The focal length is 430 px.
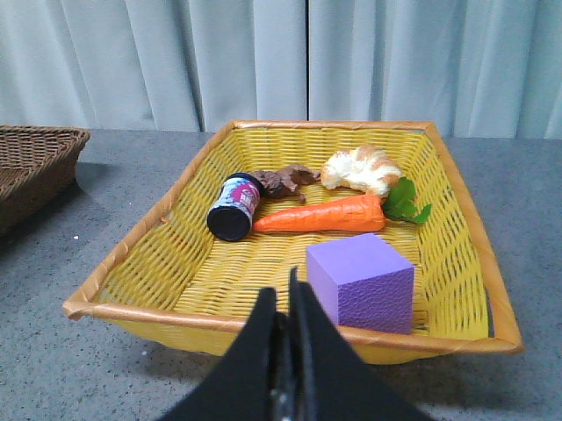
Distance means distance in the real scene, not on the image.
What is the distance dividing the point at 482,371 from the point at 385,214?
0.655 ft

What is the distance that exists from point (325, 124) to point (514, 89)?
30.2 centimetres

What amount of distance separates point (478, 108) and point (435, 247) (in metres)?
0.371

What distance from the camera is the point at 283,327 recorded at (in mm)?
95

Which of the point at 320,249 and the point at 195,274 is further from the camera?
the point at 195,274

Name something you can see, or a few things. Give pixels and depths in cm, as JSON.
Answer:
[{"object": "purple block", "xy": [361, 286], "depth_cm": 29.2}, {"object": "yellow basket", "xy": [221, 324], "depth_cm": 26.9}, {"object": "dark jar", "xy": [234, 207], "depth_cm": 43.9}, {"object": "carrot", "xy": [320, 215], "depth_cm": 45.8}]

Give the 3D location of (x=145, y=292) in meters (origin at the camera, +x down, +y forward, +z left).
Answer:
(0.075, 0.355, 0.108)

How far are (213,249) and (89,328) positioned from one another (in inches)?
5.36

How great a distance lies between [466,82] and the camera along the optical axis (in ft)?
2.184

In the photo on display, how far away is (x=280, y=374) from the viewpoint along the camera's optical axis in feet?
0.291

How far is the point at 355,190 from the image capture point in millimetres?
541

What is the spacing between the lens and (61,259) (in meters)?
0.464

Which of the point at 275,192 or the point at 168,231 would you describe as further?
the point at 275,192

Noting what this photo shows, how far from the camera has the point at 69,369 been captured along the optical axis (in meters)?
0.339

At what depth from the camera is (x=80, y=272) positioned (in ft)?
1.454

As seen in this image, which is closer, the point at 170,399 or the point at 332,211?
the point at 170,399

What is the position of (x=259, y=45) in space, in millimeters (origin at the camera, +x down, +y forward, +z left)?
(-242, 678, 29)

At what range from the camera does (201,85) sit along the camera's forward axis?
73.3 centimetres
